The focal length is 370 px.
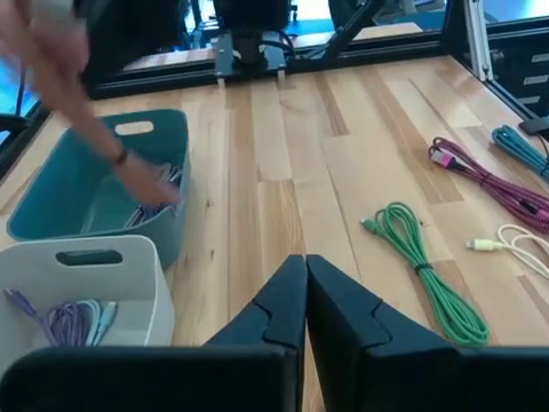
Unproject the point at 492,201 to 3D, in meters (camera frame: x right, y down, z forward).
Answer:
(0.232, -0.004, 0.393)

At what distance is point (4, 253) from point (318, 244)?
27.4 cm

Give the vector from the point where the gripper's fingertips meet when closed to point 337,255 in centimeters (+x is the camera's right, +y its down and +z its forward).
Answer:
(5.2, 2.8, 25.2)

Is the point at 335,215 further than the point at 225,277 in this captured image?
Yes

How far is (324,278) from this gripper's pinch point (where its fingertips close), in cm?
2.1

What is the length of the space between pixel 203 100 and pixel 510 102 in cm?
47.9

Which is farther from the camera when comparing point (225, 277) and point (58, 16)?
point (225, 277)

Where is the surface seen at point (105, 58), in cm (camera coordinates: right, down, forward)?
(-8.8, -7.7, 19.3)

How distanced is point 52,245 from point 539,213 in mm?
454

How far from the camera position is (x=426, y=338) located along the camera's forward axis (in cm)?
6.0

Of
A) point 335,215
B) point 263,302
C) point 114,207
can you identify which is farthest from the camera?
point 114,207

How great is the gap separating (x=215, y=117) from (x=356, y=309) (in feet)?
1.818

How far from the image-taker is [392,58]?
0.673m

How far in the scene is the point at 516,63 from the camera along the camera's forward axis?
68.3 centimetres

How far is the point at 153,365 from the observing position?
0.035 m

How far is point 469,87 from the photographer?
0.580 meters

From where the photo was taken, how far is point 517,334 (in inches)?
11.27

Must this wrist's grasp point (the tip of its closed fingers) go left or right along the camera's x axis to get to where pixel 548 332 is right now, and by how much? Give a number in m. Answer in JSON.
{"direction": "right", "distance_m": 0.204}

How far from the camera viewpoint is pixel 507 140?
449 mm

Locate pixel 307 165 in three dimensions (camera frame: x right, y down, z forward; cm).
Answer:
(4.1, -5.2, 47.4)

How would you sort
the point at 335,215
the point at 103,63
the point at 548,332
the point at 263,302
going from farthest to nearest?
the point at 335,215 → the point at 548,332 → the point at 103,63 → the point at 263,302

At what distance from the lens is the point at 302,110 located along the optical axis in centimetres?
57.7

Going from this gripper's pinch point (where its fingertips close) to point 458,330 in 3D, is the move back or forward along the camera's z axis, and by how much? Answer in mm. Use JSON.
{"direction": "forward", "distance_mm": 173}

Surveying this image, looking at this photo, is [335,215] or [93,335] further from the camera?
[335,215]

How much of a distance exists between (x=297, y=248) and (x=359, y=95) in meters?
0.331

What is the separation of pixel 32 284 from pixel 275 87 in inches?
18.80

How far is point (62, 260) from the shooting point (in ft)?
1.027
